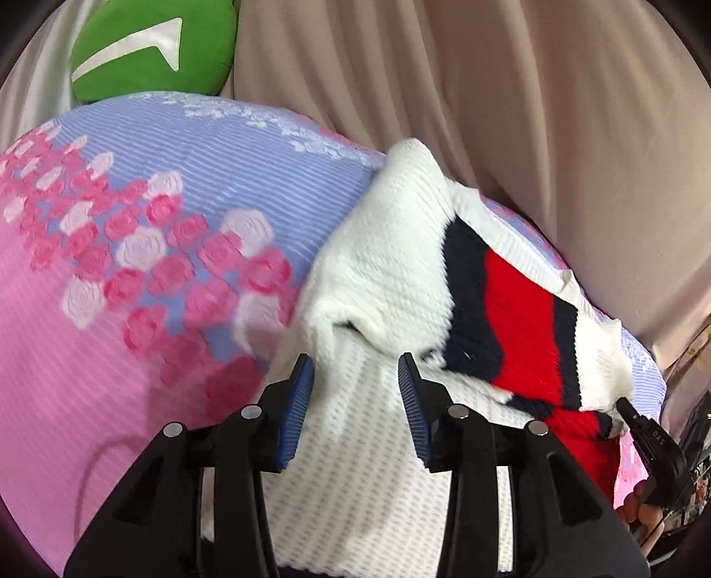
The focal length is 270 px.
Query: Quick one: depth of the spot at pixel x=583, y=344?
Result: 0.225 meters, roughly.
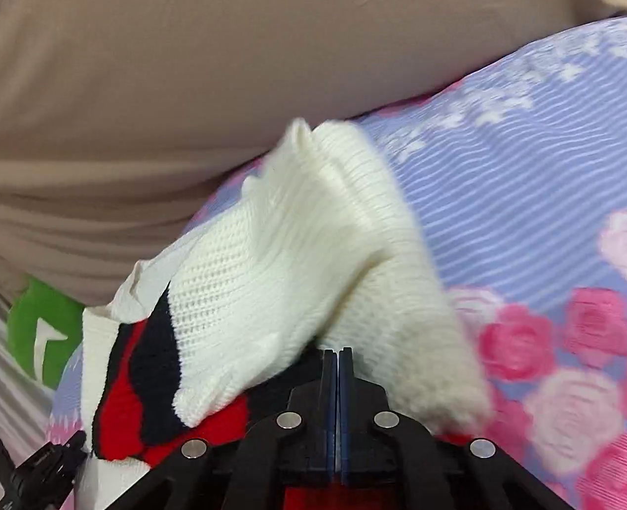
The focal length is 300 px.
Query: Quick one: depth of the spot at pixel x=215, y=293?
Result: 0.156 meters, roughly.
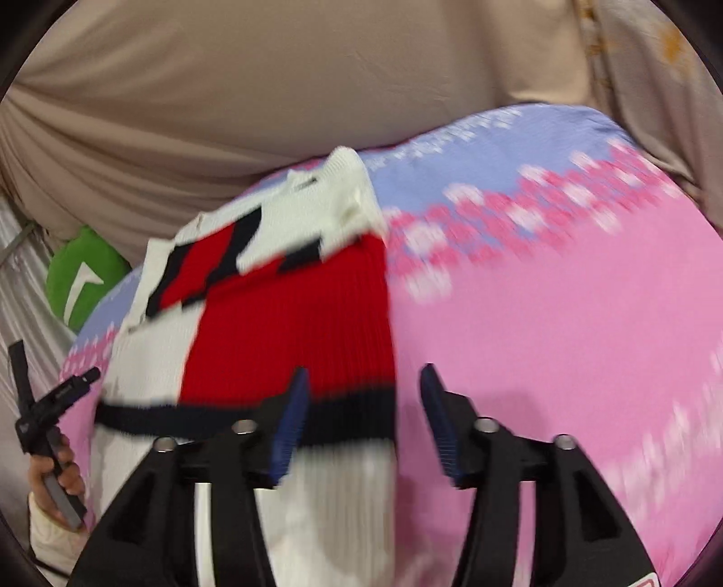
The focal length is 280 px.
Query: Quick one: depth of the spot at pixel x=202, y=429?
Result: 0.188 meters, roughly.
